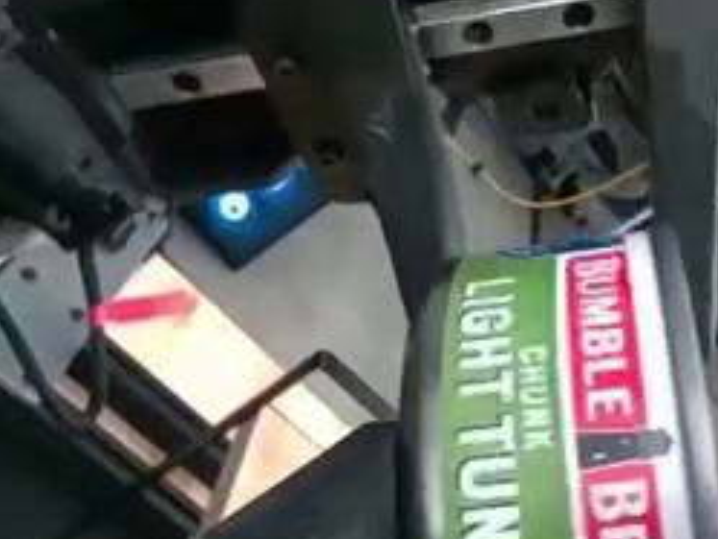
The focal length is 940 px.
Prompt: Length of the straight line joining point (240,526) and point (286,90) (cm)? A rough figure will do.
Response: 11 cm

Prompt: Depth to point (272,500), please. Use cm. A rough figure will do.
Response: 9 cm

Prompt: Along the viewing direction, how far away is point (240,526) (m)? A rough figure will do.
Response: 0.08 m

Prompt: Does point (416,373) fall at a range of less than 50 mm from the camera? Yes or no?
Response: no

